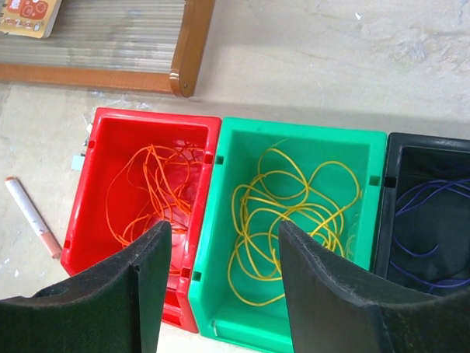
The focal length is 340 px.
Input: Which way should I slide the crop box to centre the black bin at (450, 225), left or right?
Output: right
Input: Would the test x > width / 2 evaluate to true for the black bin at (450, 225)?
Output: yes
